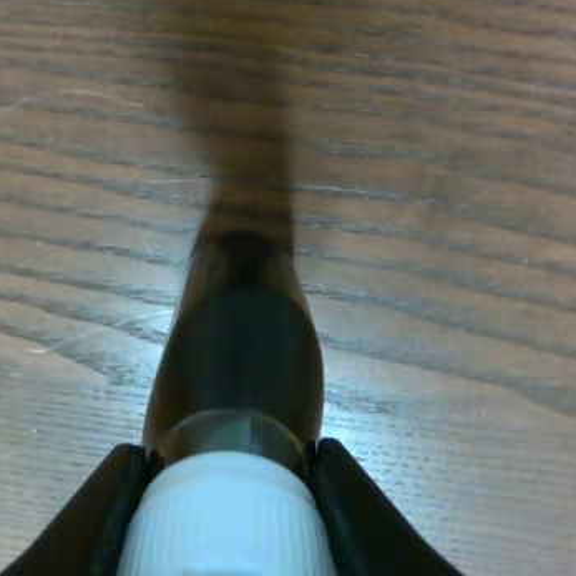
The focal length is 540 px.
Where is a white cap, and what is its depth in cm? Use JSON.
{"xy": [226, 520], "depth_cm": 6.9}
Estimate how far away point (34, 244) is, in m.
0.17
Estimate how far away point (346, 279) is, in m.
0.16
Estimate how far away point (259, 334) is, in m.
0.10
